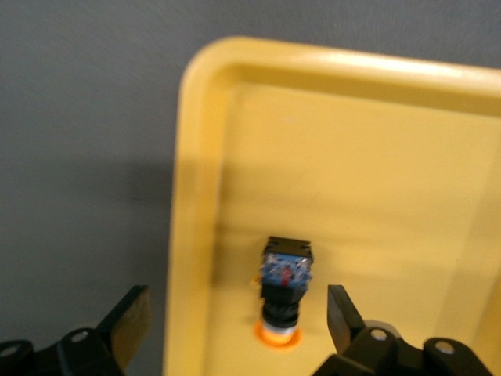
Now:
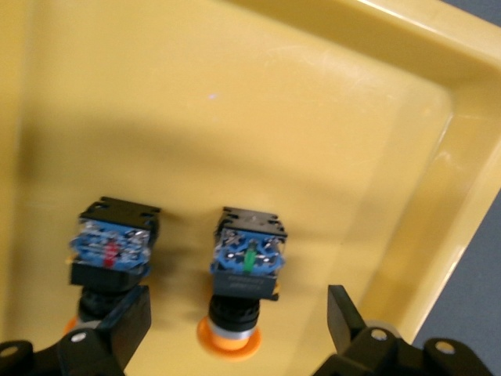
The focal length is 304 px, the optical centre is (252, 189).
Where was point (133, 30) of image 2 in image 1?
[286, 125]
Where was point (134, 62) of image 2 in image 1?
[287, 144]
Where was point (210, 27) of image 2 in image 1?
[338, 113]
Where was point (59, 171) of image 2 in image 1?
[240, 221]
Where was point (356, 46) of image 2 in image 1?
[453, 106]
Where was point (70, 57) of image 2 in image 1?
[248, 148]
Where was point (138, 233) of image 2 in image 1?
[302, 260]
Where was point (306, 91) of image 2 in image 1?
[414, 144]
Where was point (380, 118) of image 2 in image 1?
[482, 155]
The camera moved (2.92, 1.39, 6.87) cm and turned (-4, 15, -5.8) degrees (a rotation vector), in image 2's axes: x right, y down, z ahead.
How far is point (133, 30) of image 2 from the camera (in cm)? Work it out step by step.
Same point in image 1: (286, 125)
Lens distortion: small
Without the rotation = (286, 125) rotated by (4, -15, 5.8) degrees = (213, 102)
Shift in x = 213 - 133 = 80 px
Pixels from centre = 213 - 252 = -39 px
Depth = (focal length * move right - pixels from centre * move ahead) / shift = (304 * 2.92 - (-39) * 6.87) / 80 = (887.68 - (-267.93)) / 80 = 1155.61 / 80 = 14.4 cm
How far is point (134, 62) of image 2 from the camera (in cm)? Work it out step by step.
Same point in image 1: (287, 144)
Lens distortion: small
Without the rotation = (287, 144) rotated by (4, -15, 5.8) degrees = (213, 122)
Shift in x = 213 - 134 = 79 px
Pixels from centre = 213 - 252 = -39 px
Depth = (focal length * move right - pixels from centre * move ahead) / shift = (304 * 2.92 - (-39) * 6.87) / 79 = (887.68 - (-267.93)) / 79 = 1155.61 / 79 = 14.6 cm
